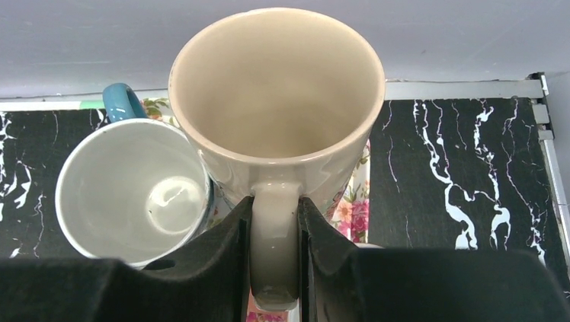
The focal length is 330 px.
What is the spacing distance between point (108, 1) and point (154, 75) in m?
0.090

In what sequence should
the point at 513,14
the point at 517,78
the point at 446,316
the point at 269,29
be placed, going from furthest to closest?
1. the point at 517,78
2. the point at 513,14
3. the point at 269,29
4. the point at 446,316

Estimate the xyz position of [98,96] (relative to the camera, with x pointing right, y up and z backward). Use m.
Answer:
(-0.167, 0.058, -0.298)

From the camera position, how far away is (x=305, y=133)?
0.665 feet

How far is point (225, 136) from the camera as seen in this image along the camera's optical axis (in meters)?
0.181

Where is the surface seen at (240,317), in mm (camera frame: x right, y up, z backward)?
(-15, -53, -110)

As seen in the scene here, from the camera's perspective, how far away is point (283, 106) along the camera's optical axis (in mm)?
190

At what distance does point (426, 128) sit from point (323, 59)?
0.661 feet

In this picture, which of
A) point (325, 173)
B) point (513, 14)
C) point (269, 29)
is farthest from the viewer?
point (513, 14)

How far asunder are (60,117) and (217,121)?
203 millimetres

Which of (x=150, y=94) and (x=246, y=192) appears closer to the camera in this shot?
(x=246, y=192)

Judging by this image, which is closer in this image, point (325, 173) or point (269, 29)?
point (325, 173)

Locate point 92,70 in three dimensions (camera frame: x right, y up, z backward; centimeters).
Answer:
(-16.0, 7.6, -27.8)

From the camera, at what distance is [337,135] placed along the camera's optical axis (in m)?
0.185

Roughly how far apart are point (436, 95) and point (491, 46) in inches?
2.50

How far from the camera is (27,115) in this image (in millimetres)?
288

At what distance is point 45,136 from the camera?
28.6 centimetres

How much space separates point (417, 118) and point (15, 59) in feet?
1.131

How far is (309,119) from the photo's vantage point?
0.194 m

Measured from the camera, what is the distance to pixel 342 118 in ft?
0.573

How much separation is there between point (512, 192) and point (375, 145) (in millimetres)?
145

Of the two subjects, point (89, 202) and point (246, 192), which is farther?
point (89, 202)

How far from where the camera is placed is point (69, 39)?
0.784 ft
